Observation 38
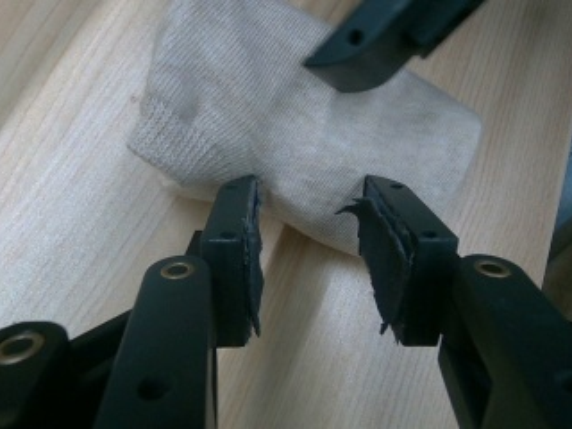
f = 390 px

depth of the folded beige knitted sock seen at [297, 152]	100 millimetres
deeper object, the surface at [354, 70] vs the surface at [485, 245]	the surface at [485, 245]
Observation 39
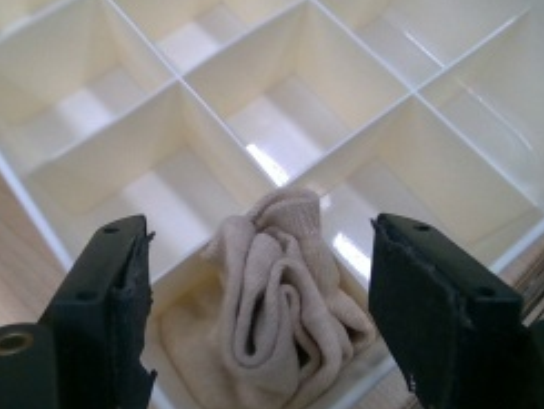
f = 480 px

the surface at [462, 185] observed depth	197 millimetres
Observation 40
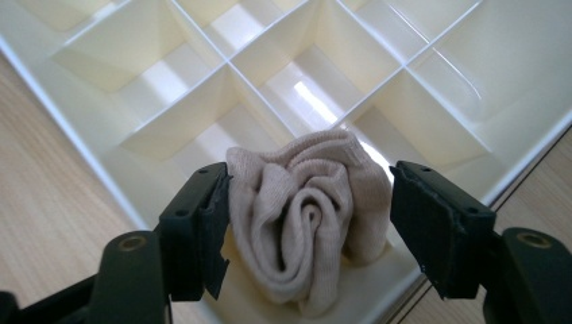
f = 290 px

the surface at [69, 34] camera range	191 millimetres
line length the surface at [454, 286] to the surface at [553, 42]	145 millimetres
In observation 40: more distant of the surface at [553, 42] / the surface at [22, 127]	the surface at [22, 127]
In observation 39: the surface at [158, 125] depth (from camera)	193 millimetres
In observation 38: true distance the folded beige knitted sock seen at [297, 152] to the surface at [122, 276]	68 millimetres
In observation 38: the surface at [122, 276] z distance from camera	121 millimetres
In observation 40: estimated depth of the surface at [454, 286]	67 millimetres
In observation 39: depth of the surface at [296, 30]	212 millimetres
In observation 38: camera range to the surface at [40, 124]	129 millimetres
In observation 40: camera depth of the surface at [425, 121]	157 millimetres
